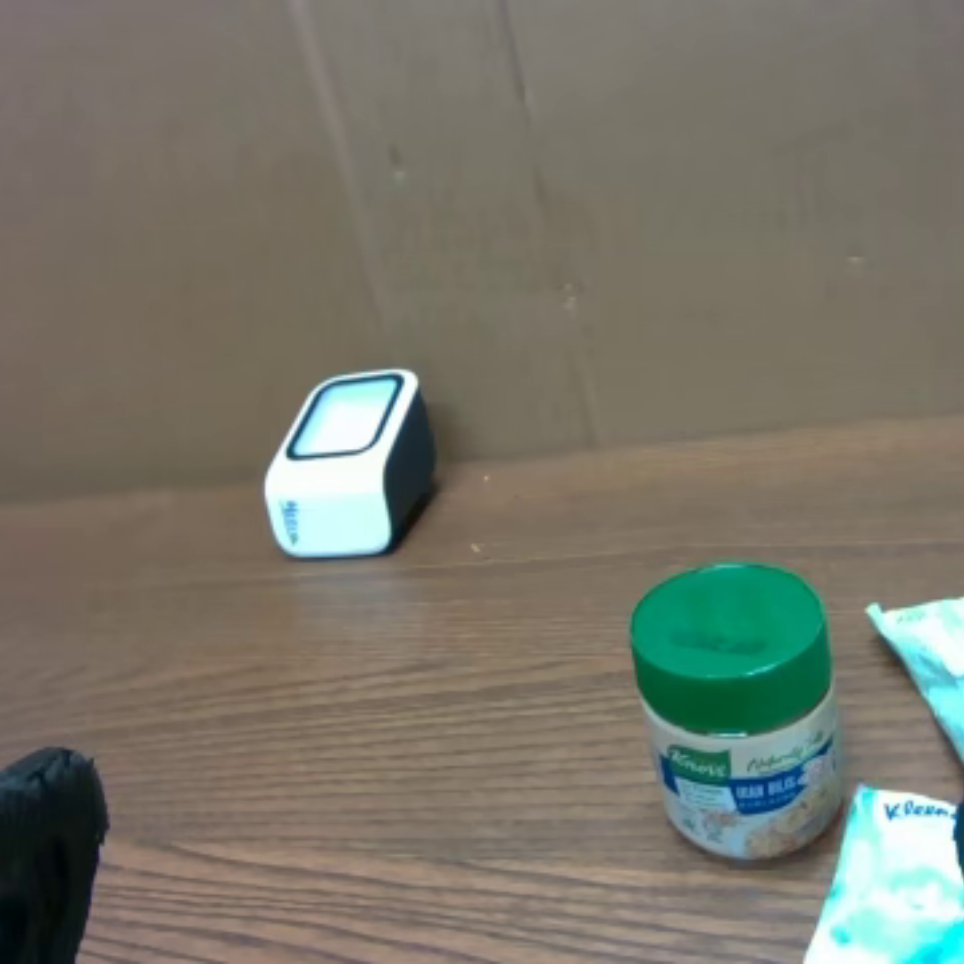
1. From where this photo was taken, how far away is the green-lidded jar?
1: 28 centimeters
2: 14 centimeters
1
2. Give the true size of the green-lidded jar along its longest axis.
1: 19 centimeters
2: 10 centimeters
2
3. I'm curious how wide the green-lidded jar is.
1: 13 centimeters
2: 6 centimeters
2
